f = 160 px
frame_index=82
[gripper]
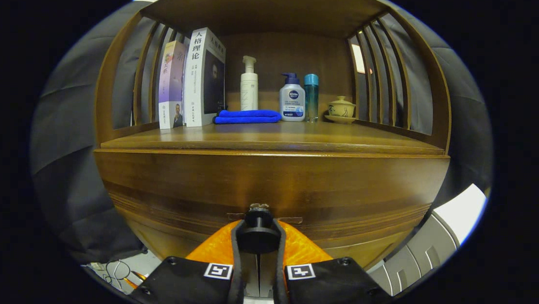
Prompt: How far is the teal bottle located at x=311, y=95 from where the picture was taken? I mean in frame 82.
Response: approx. 35.5 centimetres

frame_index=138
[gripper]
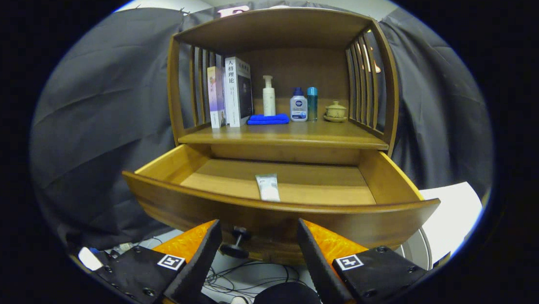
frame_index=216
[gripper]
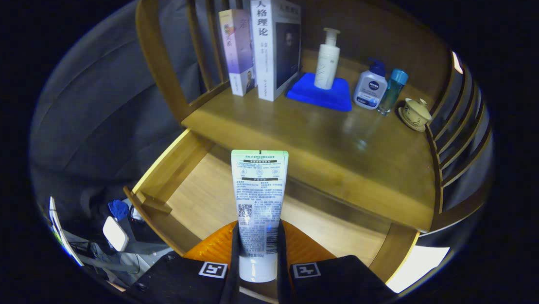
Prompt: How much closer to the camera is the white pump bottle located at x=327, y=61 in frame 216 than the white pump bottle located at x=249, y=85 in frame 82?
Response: 8.4 centimetres

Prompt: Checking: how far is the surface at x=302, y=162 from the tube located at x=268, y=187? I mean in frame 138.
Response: approx. 16.4 centimetres

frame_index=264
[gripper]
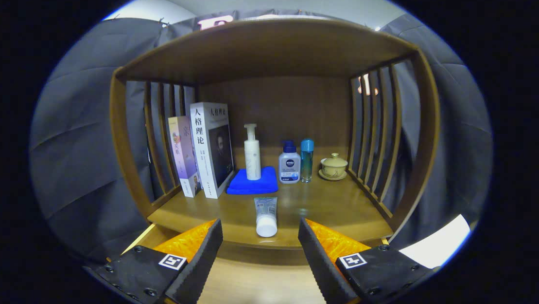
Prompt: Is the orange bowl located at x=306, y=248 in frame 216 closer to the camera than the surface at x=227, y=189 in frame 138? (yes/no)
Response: yes

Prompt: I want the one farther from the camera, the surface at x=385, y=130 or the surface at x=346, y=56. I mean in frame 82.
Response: the surface at x=346, y=56

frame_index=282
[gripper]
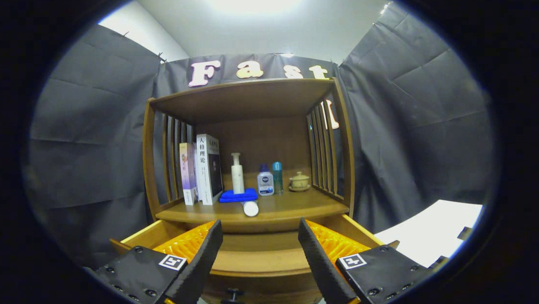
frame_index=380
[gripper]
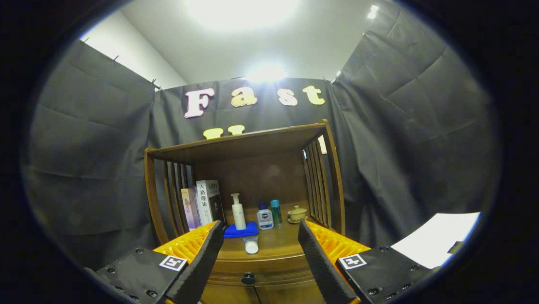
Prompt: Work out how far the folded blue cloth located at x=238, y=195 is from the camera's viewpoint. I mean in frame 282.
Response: approx. 52.9 centimetres

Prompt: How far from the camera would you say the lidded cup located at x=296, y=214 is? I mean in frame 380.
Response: approx. 59.5 centimetres

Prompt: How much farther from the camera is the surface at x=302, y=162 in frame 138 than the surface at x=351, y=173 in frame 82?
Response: 33.2 centimetres

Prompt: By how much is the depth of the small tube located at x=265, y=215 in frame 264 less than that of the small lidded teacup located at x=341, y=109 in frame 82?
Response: 9.8 centimetres

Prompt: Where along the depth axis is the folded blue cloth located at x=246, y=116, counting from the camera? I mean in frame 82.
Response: approx. 31.0 centimetres

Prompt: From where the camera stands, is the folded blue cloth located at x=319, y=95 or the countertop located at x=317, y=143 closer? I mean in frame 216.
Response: the countertop

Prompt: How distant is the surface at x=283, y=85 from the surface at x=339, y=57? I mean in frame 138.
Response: approx. 29.1 centimetres

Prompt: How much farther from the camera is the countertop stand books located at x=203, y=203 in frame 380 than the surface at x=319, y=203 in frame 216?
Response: 21.7 centimetres

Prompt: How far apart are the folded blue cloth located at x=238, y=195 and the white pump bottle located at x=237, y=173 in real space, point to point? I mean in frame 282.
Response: approx. 10.4 centimetres

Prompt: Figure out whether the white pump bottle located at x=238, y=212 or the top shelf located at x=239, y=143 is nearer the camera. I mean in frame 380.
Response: the top shelf

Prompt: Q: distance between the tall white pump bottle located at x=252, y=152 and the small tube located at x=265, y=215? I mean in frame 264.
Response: approx. 21.7 centimetres

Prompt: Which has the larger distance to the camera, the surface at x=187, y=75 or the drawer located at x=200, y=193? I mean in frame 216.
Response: the surface at x=187, y=75

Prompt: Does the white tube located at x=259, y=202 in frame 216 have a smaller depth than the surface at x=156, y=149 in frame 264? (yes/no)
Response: yes

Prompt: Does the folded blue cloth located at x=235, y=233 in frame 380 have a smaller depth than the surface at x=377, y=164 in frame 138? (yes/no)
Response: no

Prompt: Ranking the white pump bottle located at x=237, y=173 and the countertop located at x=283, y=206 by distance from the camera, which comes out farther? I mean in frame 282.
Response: the white pump bottle

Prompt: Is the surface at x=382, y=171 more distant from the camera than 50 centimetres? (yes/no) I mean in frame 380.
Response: yes

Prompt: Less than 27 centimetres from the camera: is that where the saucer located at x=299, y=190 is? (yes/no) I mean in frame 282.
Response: no

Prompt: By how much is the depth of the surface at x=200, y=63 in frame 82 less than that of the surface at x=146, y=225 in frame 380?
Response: 43.5 centimetres

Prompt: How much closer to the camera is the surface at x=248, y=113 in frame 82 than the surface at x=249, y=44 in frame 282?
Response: 158.1 centimetres

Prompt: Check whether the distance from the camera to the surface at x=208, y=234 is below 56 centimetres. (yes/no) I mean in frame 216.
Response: yes

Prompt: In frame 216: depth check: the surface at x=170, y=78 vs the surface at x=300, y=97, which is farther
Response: the surface at x=300, y=97

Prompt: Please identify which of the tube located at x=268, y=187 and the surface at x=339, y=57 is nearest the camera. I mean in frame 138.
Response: the tube located at x=268, y=187

